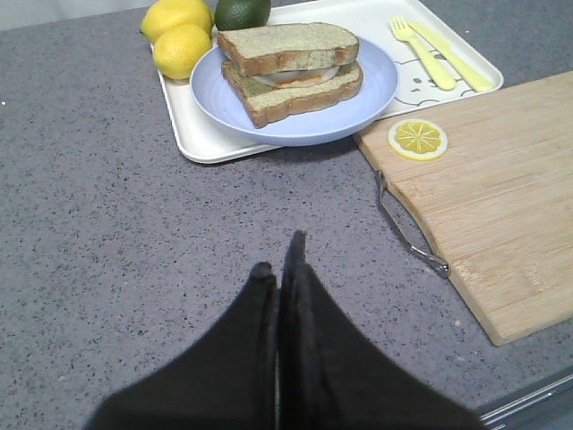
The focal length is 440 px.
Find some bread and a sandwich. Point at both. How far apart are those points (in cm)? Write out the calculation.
Bread: at (267, 103), depth ≈ 44.7 cm
Sandwich: at (285, 71), depth ≈ 46.5 cm
Gap in the image plane ≈ 4.2 cm
Depth gap = 46.5 - 44.7 = 1.8 cm
Total distance = √(gap in the image plane² + depth gap²) = √(4.2² + 1.8²) = 4.6 cm
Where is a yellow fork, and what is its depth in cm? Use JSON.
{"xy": [403, 31], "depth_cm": 58.7}
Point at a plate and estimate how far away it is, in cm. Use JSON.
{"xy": [211, 93], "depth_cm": 49.1}
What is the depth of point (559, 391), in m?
0.307
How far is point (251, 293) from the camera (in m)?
0.098
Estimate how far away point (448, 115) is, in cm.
46.1
